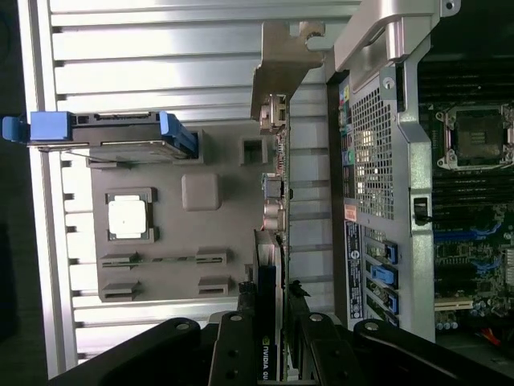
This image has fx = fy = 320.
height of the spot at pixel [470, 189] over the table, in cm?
1.8 centimetres
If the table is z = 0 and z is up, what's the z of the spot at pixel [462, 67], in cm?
2.0 centimetres
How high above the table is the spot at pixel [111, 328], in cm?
0.0 centimetres
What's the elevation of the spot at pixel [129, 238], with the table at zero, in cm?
2.4 centimetres
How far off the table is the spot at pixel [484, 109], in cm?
1.8 centimetres
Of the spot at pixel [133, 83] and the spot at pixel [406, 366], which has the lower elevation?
the spot at pixel [133, 83]
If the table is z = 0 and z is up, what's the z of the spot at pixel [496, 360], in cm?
7.0 centimetres
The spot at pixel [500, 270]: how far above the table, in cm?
1.6 centimetres
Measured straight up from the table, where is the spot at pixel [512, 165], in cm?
1.8 centimetres
